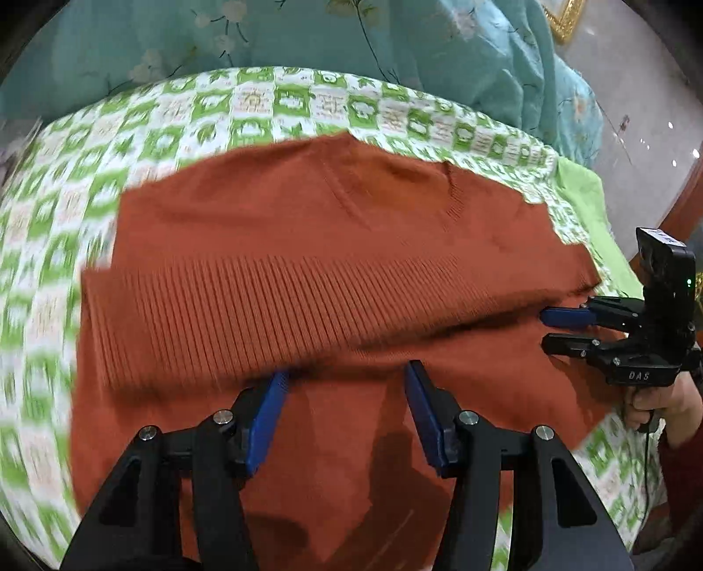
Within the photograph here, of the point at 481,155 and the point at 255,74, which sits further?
the point at 481,155

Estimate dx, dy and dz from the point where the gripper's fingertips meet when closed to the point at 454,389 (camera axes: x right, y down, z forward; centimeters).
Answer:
(5.9, 1.6, 0.2)

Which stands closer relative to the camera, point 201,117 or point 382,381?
point 382,381

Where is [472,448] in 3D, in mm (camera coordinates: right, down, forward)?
(35, 43, 61)

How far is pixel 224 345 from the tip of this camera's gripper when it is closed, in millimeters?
60

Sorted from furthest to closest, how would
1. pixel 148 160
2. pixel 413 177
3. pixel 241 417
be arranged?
pixel 413 177
pixel 148 160
pixel 241 417

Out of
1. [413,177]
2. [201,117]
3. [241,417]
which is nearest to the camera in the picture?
[241,417]

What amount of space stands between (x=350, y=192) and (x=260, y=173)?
0.071m

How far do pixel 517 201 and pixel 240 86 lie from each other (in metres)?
0.334

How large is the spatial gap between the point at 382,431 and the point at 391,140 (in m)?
0.277

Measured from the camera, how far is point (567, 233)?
0.333 metres

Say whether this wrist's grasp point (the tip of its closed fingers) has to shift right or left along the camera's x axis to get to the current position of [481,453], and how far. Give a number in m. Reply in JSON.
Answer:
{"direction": "right", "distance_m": 0.037}

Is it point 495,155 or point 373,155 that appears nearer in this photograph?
point 373,155

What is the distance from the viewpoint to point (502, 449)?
0.208ft

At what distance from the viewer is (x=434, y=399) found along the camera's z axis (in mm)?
88

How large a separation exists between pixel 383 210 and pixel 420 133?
16.5cm

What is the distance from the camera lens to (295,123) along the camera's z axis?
0.694 ft

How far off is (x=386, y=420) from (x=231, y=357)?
7.5 cm

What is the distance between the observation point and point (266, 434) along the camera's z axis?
0.265 feet

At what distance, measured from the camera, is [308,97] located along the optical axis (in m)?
0.218

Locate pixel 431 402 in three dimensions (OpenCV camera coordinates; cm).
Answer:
(3.0, 3.7, 8.7)

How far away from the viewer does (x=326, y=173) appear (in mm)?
195

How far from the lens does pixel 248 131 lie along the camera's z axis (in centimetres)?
19.1

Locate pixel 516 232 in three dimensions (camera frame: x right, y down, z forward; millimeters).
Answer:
(191, -71, 255)

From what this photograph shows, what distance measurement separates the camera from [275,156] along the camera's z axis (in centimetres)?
18.1

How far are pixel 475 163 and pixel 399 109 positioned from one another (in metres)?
0.139

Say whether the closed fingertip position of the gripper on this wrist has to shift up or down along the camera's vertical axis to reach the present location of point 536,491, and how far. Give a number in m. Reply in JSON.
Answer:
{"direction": "down", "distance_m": 0.017}
